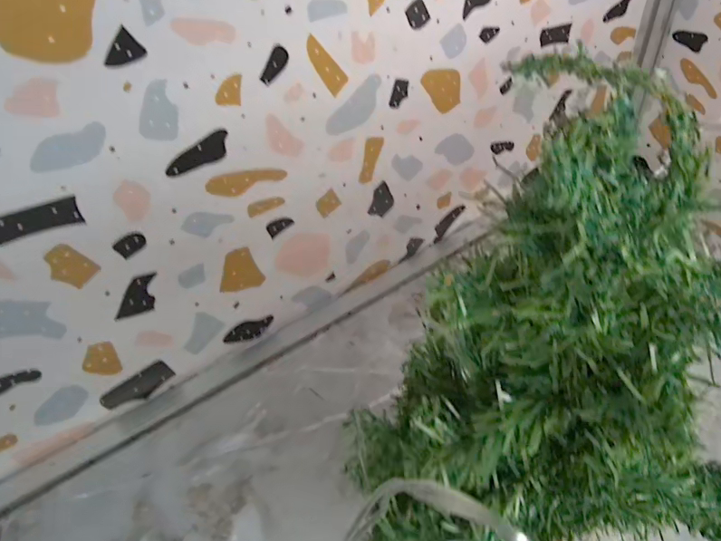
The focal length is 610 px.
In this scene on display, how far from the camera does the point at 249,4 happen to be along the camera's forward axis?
0.464 m

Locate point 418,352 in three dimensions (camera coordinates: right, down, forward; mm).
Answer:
(36, 45, 364)

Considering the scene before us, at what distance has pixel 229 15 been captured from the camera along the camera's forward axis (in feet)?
1.517

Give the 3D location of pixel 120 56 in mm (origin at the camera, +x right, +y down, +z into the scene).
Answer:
(-138, -125, 442)

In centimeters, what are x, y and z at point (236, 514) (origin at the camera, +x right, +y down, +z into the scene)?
(-8.9, 18.5, 55.5)

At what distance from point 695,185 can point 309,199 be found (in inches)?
17.42

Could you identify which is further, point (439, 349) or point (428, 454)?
point (439, 349)

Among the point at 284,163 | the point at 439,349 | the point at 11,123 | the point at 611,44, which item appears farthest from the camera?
the point at 611,44

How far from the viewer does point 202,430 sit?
60.5 cm

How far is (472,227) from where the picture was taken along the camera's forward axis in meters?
0.759

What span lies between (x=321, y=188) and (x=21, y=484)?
12.56 inches

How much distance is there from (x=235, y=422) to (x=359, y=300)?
167mm

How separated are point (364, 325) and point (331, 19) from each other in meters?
0.288

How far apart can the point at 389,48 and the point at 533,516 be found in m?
0.393

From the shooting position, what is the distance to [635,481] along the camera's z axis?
295 millimetres

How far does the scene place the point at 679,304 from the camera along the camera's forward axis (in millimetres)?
208

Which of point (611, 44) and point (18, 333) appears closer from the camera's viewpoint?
point (18, 333)

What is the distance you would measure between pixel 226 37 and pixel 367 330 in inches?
11.82

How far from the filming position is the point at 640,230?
7.62 inches

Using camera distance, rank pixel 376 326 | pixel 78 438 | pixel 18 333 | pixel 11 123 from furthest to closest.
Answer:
pixel 376 326 → pixel 78 438 → pixel 18 333 → pixel 11 123

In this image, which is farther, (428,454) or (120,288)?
(120,288)

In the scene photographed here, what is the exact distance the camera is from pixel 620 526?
314mm

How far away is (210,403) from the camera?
62.4 cm
